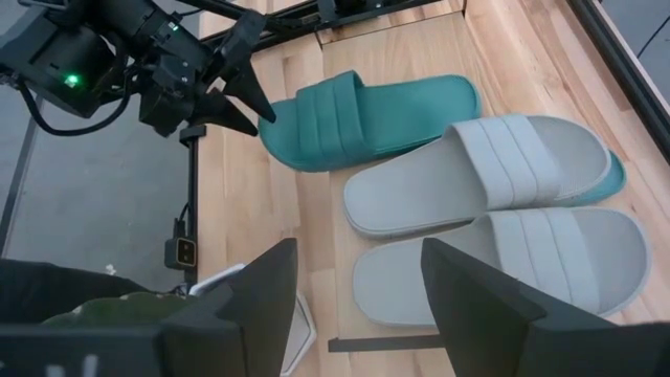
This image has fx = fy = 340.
Which way would a fan aimed from the grey slide at pixel x=515, y=161 at the teal slide at pixel x=350, y=124 push the air, right or left as seen by the camera? -> left
If the teal slide at pixel x=350, y=124 were moved slightly rightward in the frame, would it get farther from the grey slide at pixel x=515, y=161 in the image? -> no
